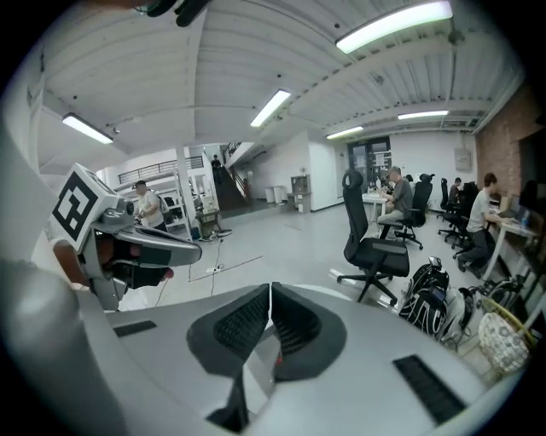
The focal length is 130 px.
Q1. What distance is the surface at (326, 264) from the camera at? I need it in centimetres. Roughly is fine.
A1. 161 cm

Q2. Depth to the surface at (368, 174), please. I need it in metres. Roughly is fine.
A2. 4.30 m

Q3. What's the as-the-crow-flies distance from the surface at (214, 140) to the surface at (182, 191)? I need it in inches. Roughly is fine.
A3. 64 in

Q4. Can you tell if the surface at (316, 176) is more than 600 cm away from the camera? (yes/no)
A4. no

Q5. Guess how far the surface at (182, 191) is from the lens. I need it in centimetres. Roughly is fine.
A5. 286 cm

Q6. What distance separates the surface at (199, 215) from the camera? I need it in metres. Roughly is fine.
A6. 2.91 m

